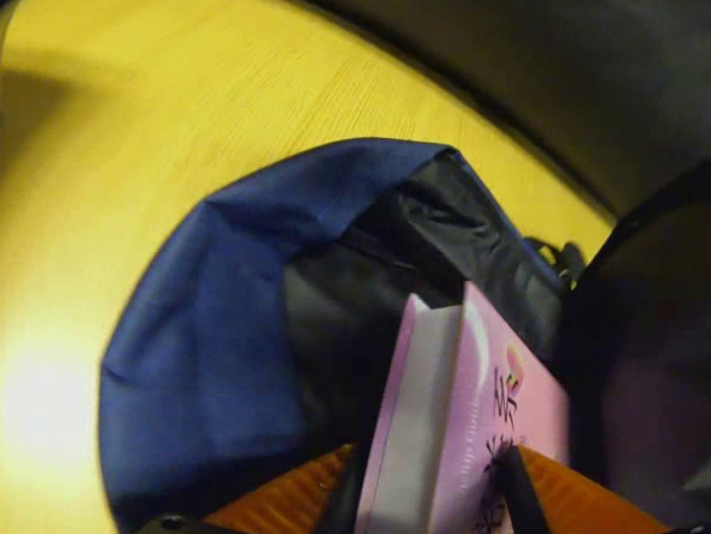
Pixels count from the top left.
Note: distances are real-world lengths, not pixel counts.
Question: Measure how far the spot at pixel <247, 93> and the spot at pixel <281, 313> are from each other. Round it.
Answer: It's about 0.16 m.

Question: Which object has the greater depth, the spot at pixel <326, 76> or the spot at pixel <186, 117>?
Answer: The farther one is the spot at pixel <326, 76>.

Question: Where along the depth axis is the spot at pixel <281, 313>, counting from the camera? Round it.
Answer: I'd estimate 0.18 m.

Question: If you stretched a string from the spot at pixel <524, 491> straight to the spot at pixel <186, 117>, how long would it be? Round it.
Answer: About 0.26 m apart.

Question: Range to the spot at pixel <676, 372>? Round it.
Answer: About 0.11 m.

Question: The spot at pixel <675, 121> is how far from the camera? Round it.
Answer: It's 0.22 m away.

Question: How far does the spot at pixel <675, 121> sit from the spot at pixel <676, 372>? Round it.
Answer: Close to 0.26 m.

